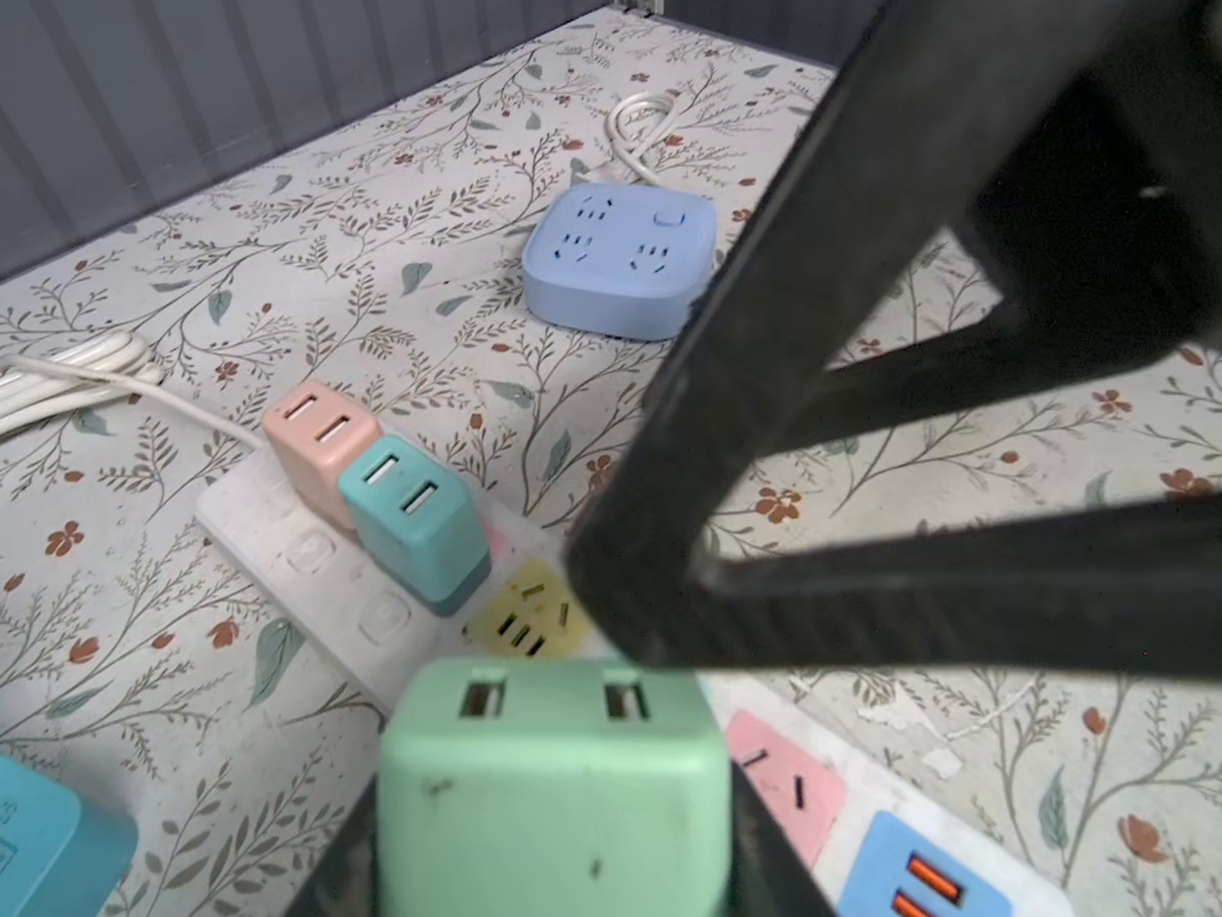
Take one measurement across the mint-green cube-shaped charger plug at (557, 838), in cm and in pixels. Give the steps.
Physical size ≈ 3.9 cm
Edge pixels: (378, 838), (731, 838)
Size in pixels = 731 − 378 = 353 px
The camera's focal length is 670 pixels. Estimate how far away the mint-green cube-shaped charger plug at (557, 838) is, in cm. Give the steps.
Distance from the camera = focal length × physical size ÷ size in pixels = 670 × 3.9 ÷ 353 = 7.4 cm
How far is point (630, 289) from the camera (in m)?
0.333
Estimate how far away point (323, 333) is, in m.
0.379
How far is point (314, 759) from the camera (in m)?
0.230
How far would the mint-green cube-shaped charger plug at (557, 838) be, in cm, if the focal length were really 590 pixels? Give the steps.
Distance from the camera = focal length × physical size ÷ size in pixels = 590 × 3.9 ÷ 353 = 6.5 cm
